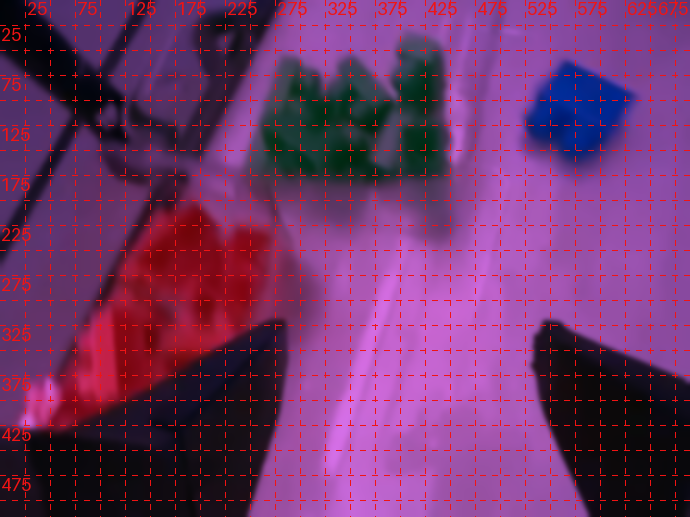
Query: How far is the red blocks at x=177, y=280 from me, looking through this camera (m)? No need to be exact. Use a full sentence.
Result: Along the camera's viewing axis, the red blocks at x=177, y=280 is 0.36 m out.
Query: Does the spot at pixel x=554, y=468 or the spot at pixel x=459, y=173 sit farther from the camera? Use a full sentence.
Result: Of the spot at pixel x=554, y=468 and the spot at pixel x=459, y=173, the one with the larger depth is the spot at pixel x=459, y=173.
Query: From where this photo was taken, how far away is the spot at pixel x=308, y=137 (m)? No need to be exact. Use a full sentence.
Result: The range from the camera to the spot at pixel x=308, y=137 is 0.35 m.
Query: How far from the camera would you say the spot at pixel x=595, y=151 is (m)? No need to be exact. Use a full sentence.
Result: Along the camera's viewing axis, the spot at pixel x=595, y=151 is 0.37 m out.
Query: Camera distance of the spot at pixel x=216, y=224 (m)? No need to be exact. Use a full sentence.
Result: Relative to the camera, the spot at pixel x=216, y=224 sits at a depth of 0.36 m.
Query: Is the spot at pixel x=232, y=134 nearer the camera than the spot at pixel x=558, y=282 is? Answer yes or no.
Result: no
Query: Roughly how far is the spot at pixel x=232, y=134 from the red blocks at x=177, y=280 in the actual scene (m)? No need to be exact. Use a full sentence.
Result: The red blocks at x=177, y=280 lies at a distance from the spot at pixel x=232, y=134 of about 0.16 m.
